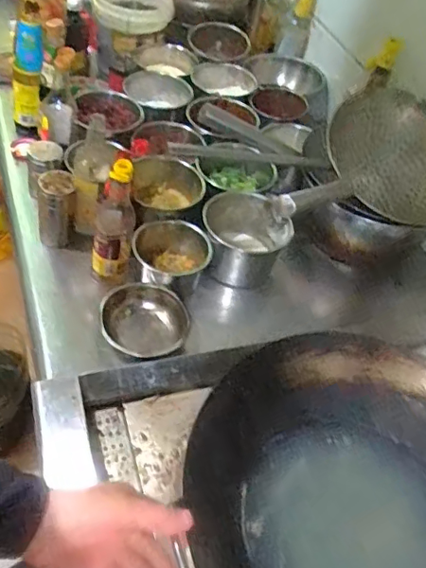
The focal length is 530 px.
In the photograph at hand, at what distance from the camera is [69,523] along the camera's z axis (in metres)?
0.422

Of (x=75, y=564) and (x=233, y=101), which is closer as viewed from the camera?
(x=75, y=564)

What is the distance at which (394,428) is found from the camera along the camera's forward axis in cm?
70.7

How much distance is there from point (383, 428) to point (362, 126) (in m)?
0.540

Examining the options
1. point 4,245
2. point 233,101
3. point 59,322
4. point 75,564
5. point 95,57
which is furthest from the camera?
point 4,245

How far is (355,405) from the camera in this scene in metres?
0.713

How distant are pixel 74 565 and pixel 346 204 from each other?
0.668 metres

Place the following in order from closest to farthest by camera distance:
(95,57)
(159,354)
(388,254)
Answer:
(159,354), (388,254), (95,57)

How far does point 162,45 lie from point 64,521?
42.52 inches

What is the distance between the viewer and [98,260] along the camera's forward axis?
865 millimetres

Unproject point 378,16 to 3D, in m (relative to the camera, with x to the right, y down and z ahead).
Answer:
(0.467, -0.770, 1.580)

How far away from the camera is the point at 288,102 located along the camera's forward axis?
119.6cm

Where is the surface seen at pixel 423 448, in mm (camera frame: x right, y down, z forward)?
(259, 205, 697)

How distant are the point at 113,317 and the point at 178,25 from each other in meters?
0.728

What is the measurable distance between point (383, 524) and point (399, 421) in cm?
12.6

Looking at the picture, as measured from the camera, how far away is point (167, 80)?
1150mm

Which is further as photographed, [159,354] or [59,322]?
[59,322]

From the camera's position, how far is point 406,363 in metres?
0.719

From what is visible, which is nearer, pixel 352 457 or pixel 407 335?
pixel 352 457

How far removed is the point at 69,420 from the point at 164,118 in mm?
657

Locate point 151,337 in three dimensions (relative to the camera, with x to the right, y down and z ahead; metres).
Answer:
(-0.102, 0.087, 0.858)

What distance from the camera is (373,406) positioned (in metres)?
0.714

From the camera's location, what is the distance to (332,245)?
992mm
